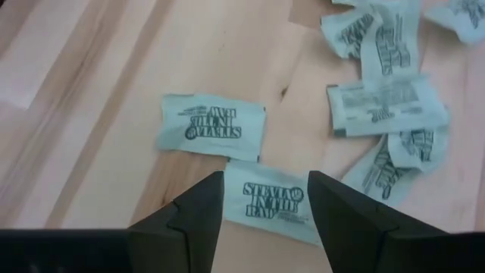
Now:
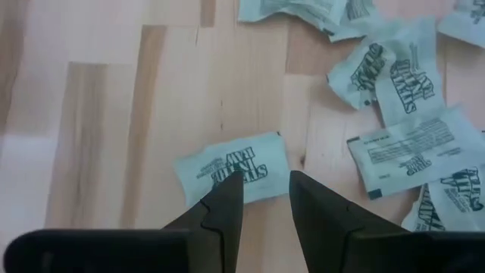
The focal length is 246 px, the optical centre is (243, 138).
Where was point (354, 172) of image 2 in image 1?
[326, 111]
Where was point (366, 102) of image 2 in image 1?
[350, 54]
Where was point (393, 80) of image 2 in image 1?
[377, 44]
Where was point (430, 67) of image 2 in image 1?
[410, 42]
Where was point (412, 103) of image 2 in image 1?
[389, 67]
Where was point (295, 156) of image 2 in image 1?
[277, 87]
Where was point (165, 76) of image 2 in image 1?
[187, 1]
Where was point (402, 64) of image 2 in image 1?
[387, 32]
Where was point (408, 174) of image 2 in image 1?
[373, 120]
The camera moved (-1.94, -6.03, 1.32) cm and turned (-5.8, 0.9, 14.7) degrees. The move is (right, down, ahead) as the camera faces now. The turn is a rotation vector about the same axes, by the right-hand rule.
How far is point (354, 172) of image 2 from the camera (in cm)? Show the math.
Match in image 1: (326, 111)
Lens distortion: small
Corrected for the turn = (326, 111) rotated by (5.8, -0.9, -14.7) degrees = (311, 66)
Shift in y = 66 - 172 = -106 px
Pixels from centre = 66 - 138 = -72 px
Depth = (focal length × move down - pixels from centre × move ahead) / shift = (246 × (-6.03) - (-72) × 1.32) / (-106) = (-1483.38 - (-95.04)) / (-106) = -1388.34 / (-106) = 13.1 cm
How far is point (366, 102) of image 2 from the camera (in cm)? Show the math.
Match in image 1: (350, 54)
Lens distortion: small
Corrected for the turn = (350, 54) rotated by (5.8, -0.9, -14.7) degrees = (321, 1)
Shift in y = 1 - 102 = -101 px
Pixels from centre = 1 - 138 = -137 px
Depth = (focal length × move down - pixels from centre × move ahead) / shift = (246 × (-6.03) - (-137) × 1.32) / (-101) = (-1483.38 - (-180.84)) / (-101) = -1302.54 / (-101) = 12.9 cm
